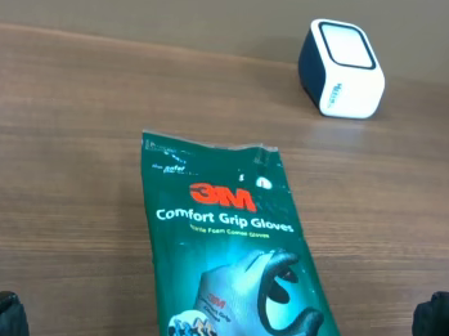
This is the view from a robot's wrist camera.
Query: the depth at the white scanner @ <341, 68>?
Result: 52.5 centimeters
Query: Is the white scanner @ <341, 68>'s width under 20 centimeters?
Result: yes
